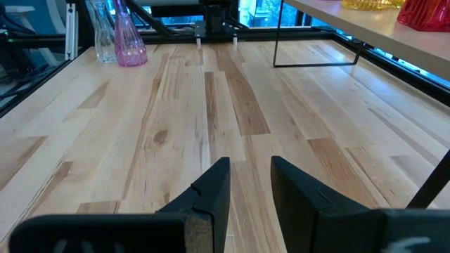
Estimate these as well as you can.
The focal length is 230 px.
how far to strafe and how far to raise or lower to aim at the red vase at <424, 15>
I need it in cm. -> right: 17.2 centimetres, up: 7.9 centimetres
In gripper-forward terms, how far away is the red vase at <424, 15> from the tips (cm)? -> 14.0 centimetres
